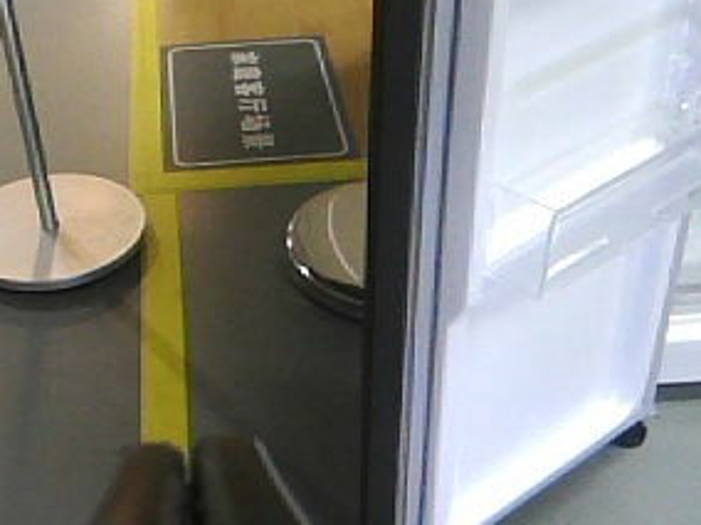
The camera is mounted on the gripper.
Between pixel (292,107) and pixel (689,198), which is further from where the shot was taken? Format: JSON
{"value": "pixel (292,107)"}
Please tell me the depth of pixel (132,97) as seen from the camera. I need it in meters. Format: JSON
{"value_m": 2.34}
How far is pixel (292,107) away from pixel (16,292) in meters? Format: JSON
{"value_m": 0.75}
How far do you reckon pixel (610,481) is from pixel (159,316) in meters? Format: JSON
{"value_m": 0.69}
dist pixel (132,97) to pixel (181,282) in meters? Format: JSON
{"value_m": 0.65}
